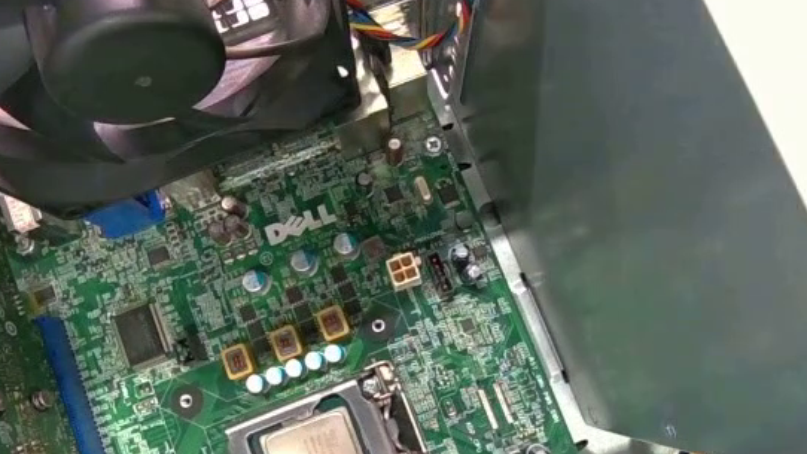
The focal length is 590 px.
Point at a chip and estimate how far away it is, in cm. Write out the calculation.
Position in the image: (142, 334)
Edges: (133, 309), (151, 364)
Apparent size = √((151 − 133)² + (364 − 309)²) = 58 px
Actual size ≈ 2.2 cm
Depth = focal length × actual size / apparent size = 590 × 2.2 / 58 = 22.4 cm
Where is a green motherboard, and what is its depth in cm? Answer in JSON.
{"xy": [310, 374], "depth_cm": 21.4}
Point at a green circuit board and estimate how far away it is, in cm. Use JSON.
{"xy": [168, 285], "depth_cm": 22.0}
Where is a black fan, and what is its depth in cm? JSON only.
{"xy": [85, 78], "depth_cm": 11.8}
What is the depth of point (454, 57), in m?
0.201
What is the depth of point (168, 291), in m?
0.220
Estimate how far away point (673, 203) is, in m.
0.104
